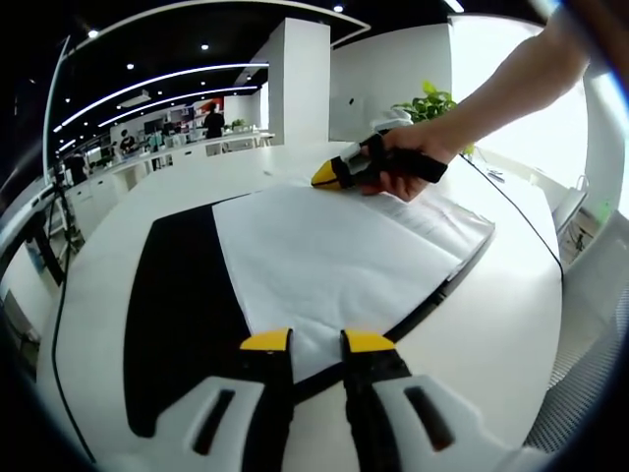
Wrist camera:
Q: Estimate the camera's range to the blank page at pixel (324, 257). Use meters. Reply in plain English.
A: The distance from the camera to the blank page at pixel (324, 257) is 0.188 m.
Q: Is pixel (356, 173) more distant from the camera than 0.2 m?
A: Yes
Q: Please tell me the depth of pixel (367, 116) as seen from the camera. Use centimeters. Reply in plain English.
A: Along the camera's viewing axis, pixel (367, 116) is 286.6 cm out.
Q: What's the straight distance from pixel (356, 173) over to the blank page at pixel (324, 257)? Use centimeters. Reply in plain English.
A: The blank page at pixel (324, 257) lies at a distance from pixel (356, 173) of about 16.3 cm.
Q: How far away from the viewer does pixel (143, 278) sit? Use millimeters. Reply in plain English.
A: Pixel (143, 278) has a depth from the camera of 155 mm.
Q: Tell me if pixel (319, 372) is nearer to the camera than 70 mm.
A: No
